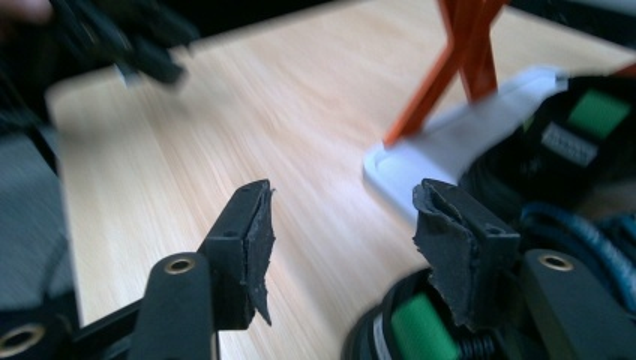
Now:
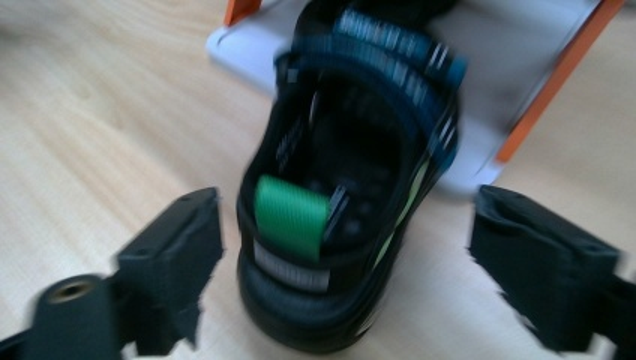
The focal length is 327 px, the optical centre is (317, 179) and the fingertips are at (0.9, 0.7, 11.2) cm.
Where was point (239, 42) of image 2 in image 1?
[396, 167]
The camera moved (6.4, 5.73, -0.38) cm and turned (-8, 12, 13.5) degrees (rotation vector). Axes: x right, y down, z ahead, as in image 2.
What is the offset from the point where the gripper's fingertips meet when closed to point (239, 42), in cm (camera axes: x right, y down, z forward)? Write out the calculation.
Match in image 1: (396, 167)
Lens distortion: small
Corrected for the turn = (396, 167) rotated by (8, -12, -13.5) degrees = (317, 112)
Disparity in x = 317 − 239 = 78 px
Pixels from centre = 317 − 317 = 0 px
Depth = (focal length × move right − pixels from centre × move ahead) ÷ disparity = (327 × 6.4 − 0 × (-0.38)) ÷ 78 = (2092.8 − 0) ÷ 78 = 2092.8 ÷ 78 = 26.8 cm
Right of the camera = (x − centre x) × depth ÷ focal length = (239 − 317) × 26.8 ÷ 327 = -6.4 cm
Down from the camera = (y − centre y) × depth ÷ focal length = (42 − 179) × 26.8 ÷ 327 = -11.2 cm
Offset = (right, down, depth) − fingertips = (-6.4, -11.2, 26.8) − (0.9, 0.7, 11.2) = (-7.3, -11.9, 15.6) cm
Would the fingertips close on that exact spot? no
